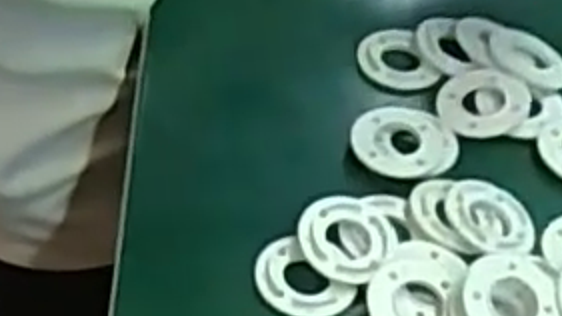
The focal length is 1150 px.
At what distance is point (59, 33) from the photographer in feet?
2.00

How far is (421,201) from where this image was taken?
0.55 metres

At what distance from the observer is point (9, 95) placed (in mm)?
614

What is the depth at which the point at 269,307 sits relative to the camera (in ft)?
1.65

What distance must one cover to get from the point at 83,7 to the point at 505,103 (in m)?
0.22

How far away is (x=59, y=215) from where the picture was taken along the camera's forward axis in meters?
0.66

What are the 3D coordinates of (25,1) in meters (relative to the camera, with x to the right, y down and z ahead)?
(-0.132, -0.081, 0.591)

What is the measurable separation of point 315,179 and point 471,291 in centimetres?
10.4

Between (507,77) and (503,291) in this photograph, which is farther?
(507,77)

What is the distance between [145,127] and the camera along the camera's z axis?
0.58m

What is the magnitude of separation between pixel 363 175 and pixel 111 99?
16.0 centimetres

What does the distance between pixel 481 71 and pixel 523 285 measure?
0.15 metres

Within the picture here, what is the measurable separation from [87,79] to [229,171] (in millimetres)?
116

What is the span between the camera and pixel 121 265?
51.3 centimetres

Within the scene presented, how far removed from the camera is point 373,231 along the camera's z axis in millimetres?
529

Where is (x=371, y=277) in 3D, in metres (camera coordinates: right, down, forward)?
(0.039, 0.052, 0.507)

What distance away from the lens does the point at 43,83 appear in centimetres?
61.8

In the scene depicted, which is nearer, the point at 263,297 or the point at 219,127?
the point at 263,297

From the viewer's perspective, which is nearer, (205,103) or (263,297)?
(263,297)

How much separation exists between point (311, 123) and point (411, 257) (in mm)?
102

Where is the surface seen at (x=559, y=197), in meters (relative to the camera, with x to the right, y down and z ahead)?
(0.135, 0.020, 0.578)
